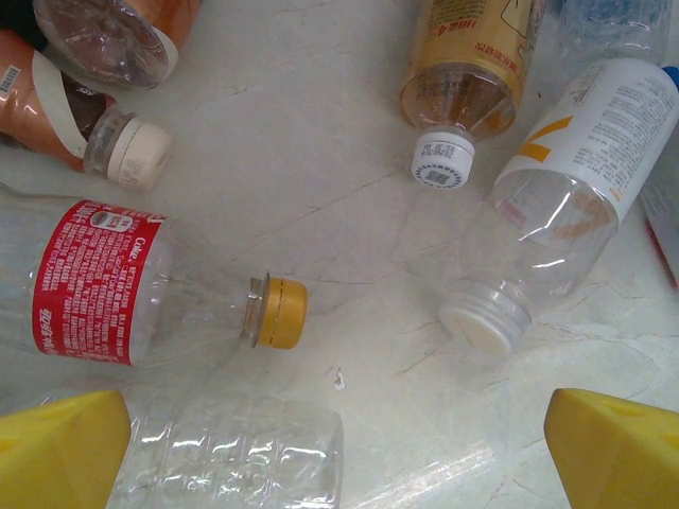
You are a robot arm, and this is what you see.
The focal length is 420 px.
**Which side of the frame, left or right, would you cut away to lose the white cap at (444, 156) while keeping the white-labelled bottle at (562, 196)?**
Left.

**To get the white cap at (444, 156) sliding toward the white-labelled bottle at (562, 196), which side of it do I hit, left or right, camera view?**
Left.

